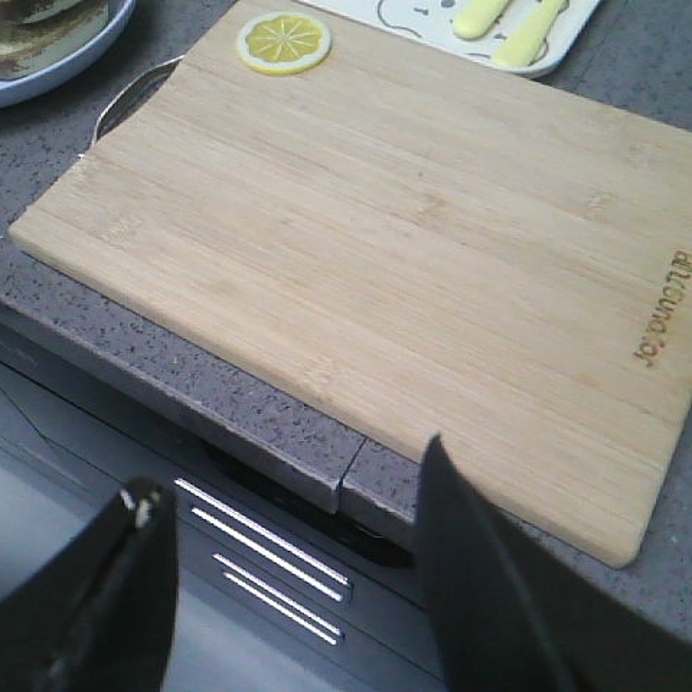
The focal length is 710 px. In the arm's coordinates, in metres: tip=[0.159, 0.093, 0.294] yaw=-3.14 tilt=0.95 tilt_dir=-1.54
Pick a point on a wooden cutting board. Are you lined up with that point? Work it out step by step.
Wooden cutting board: pixel (436, 244)
Going straight down, the gripper lands at: (315, 680)
Offset right in the image ≈ 0.068 m
Offset up in the image ≈ 0.194 m
Image right, in the arm's axes = (cos(yaw), sin(yaw)) = (cos(-3.14), sin(-3.14)) = (-1.000, -0.002)
Image up, in the arm's axes = (-sin(yaw), cos(yaw)) = (0.002, -1.000)
Move = offset right * image right + offset up * image up = 0.068 * (-1.000, -0.002) + 0.194 * (0.002, -1.000) = (-0.068, -0.194) m
Goal = tip + move = (0.159, 0.093) + (-0.068, -0.194) = (0.091, -0.101) m
Distance to move = sqrt((-0.068)^2 + (-0.194)^2) = 0.206 m
Lined up (within 0.02 m)? 0.206 >= 0.02, so no
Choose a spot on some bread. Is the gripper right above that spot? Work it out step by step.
Bread: pixel (10, 51)
Going straight down, the gripper lands at: (315, 680)
Offset right in the image ≈ -0.172 m
Offset up in the image ≈ 0.350 m
Image right, in the arm's axes = (cos(yaw), sin(yaw)) = (cos(-3.14), sin(-3.14)) = (-1.000, -0.002)
Image up, in the arm's axes = (-sin(yaw), cos(yaw)) = (0.002, -1.000)
Move = offset right * image right + offset up * image up = -0.172 * (-1.000, -0.002) + 0.350 * (0.002, -1.000) = (0.173, -0.350) m
Goal = tip + move = (0.159, 0.093) + (0.173, -0.350) = (0.332, -0.257) m
Distance to move = sqrt(0.173^2 + (-0.350)^2) = 0.390 m
Lined up (within 0.02 m)? 0.390 >= 0.02, so no
